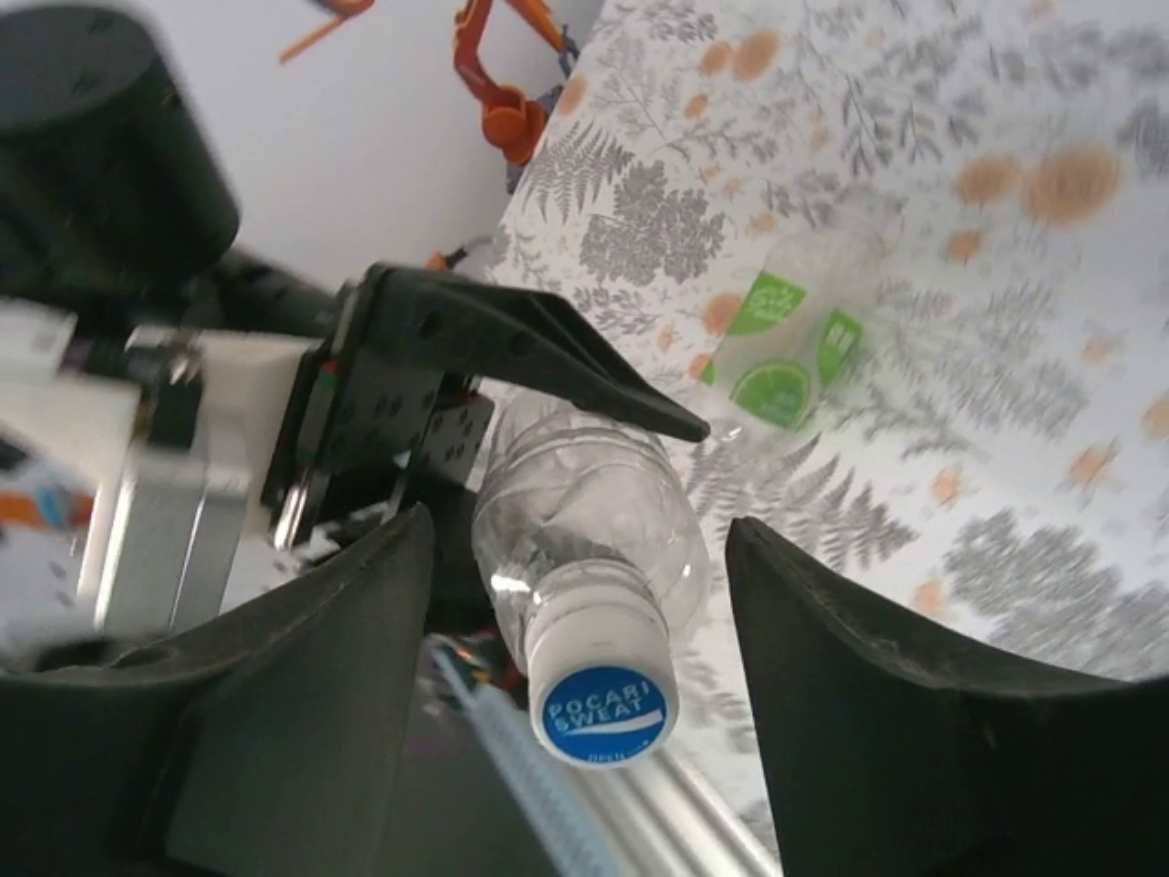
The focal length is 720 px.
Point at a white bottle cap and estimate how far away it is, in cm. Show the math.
Pixel: (603, 684)
Endpoints: (594, 561), (608, 767)
Size in pixels = √((608 − 594)² + (767 − 561)²) = 206 px
Actual size ≈ 4.2 cm
Depth = focal length × actual size ÷ size in pixels = 720 × 4.2 ÷ 206 = 14.7 cm
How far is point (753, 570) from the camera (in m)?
0.123
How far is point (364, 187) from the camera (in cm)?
70.6
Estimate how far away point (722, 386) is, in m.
0.409
